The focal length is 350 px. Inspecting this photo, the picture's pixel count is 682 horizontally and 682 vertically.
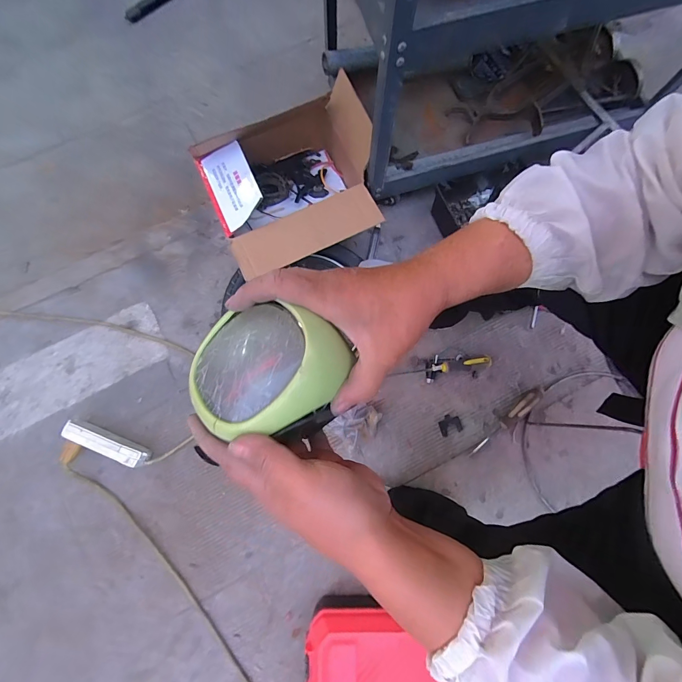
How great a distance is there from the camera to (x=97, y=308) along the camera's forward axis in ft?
2.745

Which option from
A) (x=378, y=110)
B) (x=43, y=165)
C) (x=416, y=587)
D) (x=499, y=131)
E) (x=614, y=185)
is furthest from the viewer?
(x=43, y=165)

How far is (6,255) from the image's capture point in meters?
0.879

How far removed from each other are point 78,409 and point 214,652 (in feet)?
1.936

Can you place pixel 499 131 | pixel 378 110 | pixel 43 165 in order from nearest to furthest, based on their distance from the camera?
pixel 378 110 < pixel 499 131 < pixel 43 165

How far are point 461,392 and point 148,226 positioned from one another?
87.1 centimetres

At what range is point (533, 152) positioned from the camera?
2.620 ft

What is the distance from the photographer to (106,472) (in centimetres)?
76.6

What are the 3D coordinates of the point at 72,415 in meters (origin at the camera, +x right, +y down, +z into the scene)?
(-0.608, 0.169, 0.788)

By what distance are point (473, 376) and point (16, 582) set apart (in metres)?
1.065

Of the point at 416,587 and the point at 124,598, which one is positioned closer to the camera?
the point at 416,587

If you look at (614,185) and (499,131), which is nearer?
(614,185)

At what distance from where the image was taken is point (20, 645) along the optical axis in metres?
0.704

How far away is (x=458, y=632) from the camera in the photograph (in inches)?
8.10

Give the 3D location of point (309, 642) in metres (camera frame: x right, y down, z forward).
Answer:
(-0.057, 0.547, 0.632)

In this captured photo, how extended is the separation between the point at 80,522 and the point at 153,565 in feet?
0.621

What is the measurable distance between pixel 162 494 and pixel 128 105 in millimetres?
1014

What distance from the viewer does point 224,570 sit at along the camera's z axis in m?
0.740

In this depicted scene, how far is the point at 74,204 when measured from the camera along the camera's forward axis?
90.3 cm

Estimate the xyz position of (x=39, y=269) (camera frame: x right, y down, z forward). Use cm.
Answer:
(-74.5, -17.8, 86.1)

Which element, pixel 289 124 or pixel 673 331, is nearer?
pixel 673 331

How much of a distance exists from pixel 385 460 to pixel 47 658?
31.00 inches

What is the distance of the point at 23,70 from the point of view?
3.215ft
